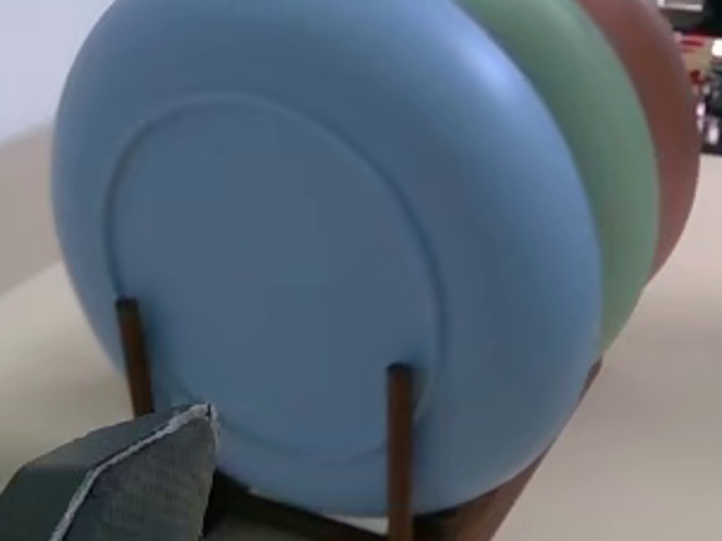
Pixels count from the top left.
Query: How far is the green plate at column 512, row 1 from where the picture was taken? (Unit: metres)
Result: Its depth is about 0.293 metres.
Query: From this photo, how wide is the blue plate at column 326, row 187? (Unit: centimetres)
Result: I'd say 17.8 centimetres.
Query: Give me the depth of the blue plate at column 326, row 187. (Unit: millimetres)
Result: Depth: 252 millimetres.
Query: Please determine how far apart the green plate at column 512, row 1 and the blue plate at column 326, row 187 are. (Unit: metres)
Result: Close to 0.093 metres.
